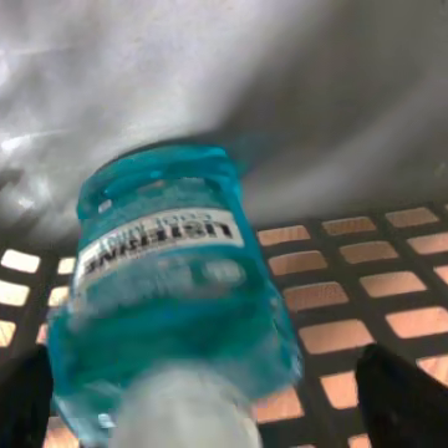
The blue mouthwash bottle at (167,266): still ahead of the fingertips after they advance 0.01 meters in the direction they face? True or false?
true
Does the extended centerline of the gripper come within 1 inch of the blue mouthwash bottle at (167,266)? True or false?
true
